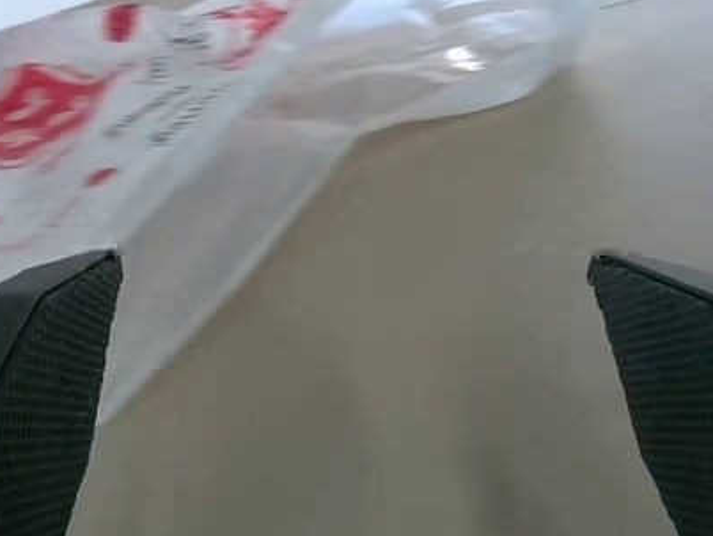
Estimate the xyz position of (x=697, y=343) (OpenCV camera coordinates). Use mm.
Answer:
(37, 8, 81)

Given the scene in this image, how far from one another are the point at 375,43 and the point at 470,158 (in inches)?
2.98

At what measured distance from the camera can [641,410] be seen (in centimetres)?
9.8

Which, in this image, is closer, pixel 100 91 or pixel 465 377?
pixel 465 377

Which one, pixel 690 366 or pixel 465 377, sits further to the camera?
pixel 465 377

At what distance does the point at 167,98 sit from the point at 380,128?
0.082 metres

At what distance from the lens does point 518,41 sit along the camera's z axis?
0.874ft

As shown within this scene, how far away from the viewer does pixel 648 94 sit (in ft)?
0.800

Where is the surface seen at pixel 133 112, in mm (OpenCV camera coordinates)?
(-79, -55, 241)

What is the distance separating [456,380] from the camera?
161mm

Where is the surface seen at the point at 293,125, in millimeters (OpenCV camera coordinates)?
(-23, -53, 257)

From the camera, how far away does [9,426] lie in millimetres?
63

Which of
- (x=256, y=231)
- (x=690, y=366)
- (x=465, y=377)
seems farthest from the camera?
(x=256, y=231)

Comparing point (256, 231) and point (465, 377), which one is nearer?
point (465, 377)

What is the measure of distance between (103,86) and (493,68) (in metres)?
0.147

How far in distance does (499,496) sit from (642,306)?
0.053 metres

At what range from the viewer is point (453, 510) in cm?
13.3

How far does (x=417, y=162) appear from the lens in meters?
0.250

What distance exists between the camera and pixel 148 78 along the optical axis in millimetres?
253

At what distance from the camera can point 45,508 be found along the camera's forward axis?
7.2cm

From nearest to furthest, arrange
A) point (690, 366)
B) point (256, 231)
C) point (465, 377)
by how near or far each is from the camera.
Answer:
point (690, 366), point (465, 377), point (256, 231)

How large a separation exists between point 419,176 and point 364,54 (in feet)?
0.231

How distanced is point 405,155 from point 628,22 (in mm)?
118
